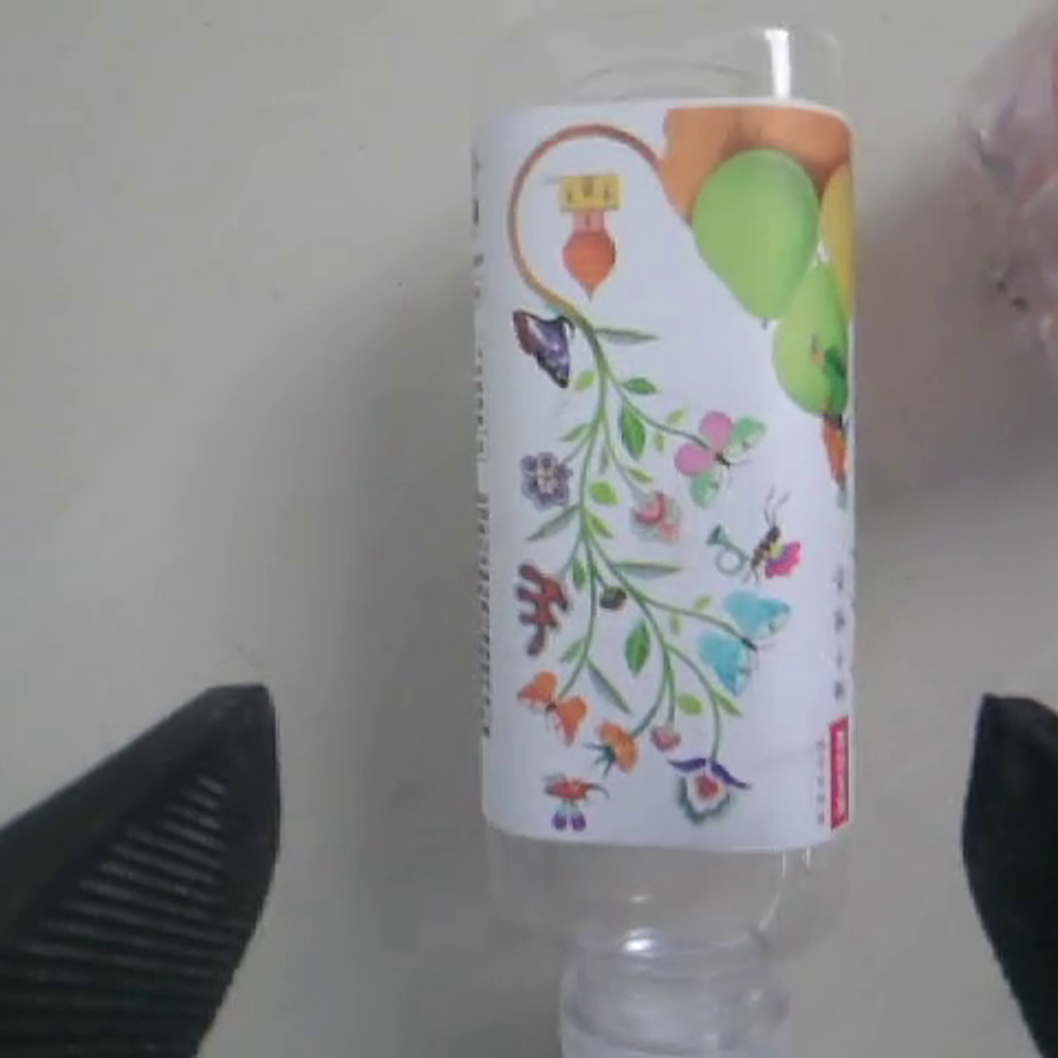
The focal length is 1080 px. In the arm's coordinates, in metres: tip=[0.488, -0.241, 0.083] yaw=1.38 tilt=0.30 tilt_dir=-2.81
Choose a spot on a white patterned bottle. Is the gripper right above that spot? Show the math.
White patterned bottle: at (664, 177)
Going straight down, the gripper lands at: (678, 668)
Offset right in the picture ~ -0.004 m
Offset up in the picture ~ 0.072 m
Picture right, in the arm's axes = (cos(yaw), sin(yaw)) = (cos(1.38), sin(1.38)) = (0.190, 0.982)
Picture up, in the arm's axes = (-sin(yaw), cos(yaw)) = (-0.982, 0.190)
Move = offset right * picture right + offset up * picture up = -0.004 * (0.190, 0.982) + 0.072 * (-0.982, 0.190) = (-0.071, 0.010) m
Target = tip + move = (0.488, -0.241) + (-0.071, 0.010) = (0.417, -0.231) m
Distance to move = sqrt((-0.071)**2 + 0.010**2) = 0.072 m
Lined up (within 0.02 m)? 0.072 >= 0.02, so no
